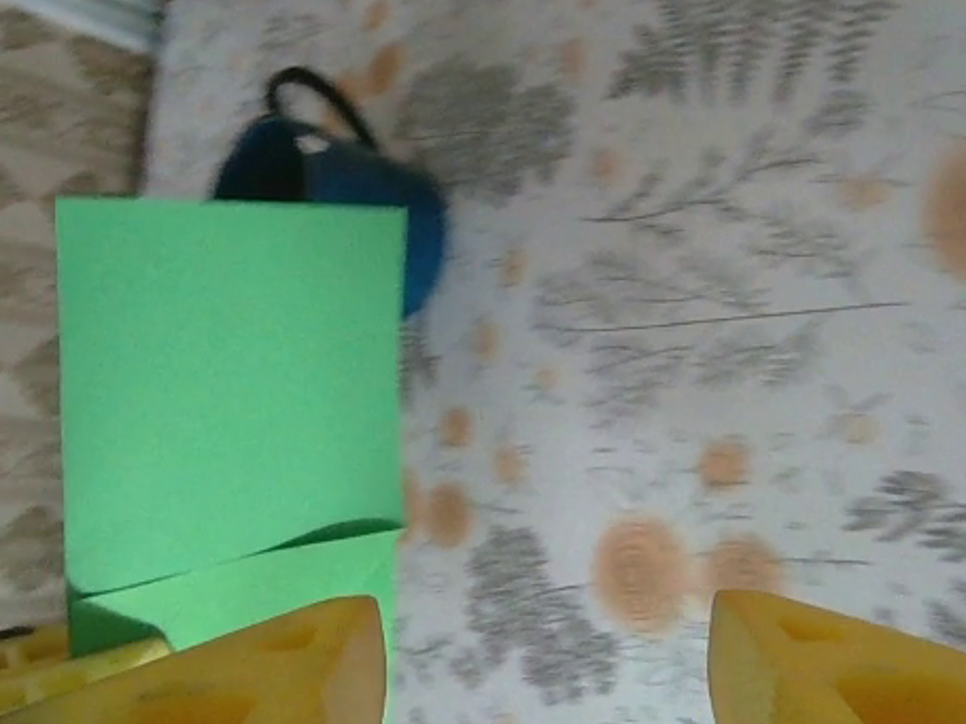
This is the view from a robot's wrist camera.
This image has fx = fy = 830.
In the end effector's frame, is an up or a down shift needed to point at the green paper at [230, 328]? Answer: down
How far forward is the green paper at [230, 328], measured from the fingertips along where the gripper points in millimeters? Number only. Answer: 137
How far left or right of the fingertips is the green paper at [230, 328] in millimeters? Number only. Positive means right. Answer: -85
